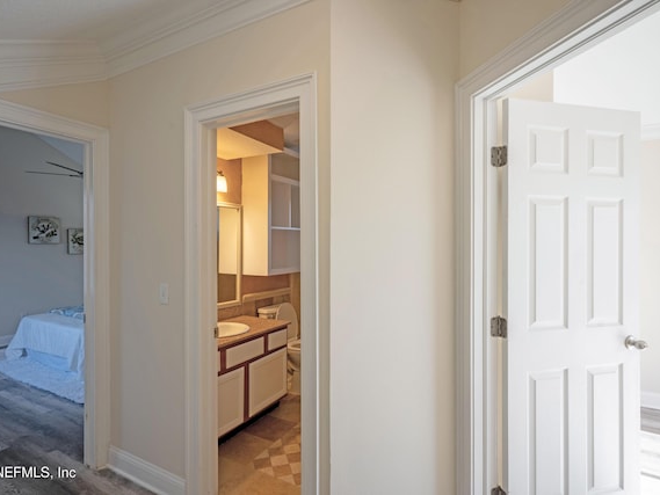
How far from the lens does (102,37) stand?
202 centimetres

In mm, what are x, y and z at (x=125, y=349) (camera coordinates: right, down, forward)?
(-1246, 622, 2129)

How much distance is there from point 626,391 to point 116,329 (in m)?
2.79

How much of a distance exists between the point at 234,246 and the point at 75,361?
2.17m

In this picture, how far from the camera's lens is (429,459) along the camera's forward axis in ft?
5.27

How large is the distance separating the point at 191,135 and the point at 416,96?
3.80ft

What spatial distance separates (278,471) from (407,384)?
4.03 feet

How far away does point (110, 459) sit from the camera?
2.17 m

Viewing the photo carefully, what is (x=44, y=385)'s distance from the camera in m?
3.53

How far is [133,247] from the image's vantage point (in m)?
2.10

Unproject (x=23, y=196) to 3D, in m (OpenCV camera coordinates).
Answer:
(-4.53, -0.75, 5.11)

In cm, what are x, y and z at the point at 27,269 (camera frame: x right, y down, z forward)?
(-451, 33, 515)

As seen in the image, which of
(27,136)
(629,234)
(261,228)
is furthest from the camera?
(27,136)

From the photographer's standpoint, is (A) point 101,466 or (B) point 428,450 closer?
(B) point 428,450

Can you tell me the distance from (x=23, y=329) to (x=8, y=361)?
1.47 feet

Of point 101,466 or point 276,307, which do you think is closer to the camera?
point 101,466

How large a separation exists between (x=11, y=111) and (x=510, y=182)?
256 cm

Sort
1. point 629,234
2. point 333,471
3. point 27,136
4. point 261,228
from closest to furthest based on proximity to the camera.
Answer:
1. point 333,471
2. point 629,234
3. point 261,228
4. point 27,136

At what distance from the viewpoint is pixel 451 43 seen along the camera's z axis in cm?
165

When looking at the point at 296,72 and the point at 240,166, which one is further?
the point at 240,166

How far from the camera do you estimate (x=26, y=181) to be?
5.14m

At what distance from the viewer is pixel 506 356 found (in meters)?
1.58

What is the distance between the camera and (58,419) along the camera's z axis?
9.35ft
